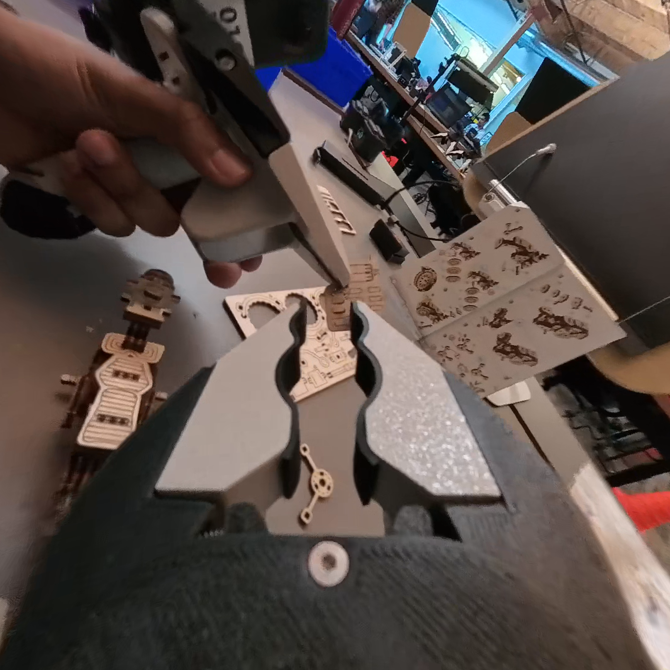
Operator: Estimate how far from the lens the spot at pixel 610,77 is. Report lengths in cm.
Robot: 490.4 centimetres
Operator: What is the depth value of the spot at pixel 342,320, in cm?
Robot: 15.7 centimetres
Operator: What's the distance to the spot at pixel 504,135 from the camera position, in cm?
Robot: 173.9 centimetres
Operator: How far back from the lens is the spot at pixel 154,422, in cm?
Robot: 7.7 centimetres
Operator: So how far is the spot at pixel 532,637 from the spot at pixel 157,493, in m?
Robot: 0.063 metres
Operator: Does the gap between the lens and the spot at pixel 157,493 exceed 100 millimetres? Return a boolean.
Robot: False
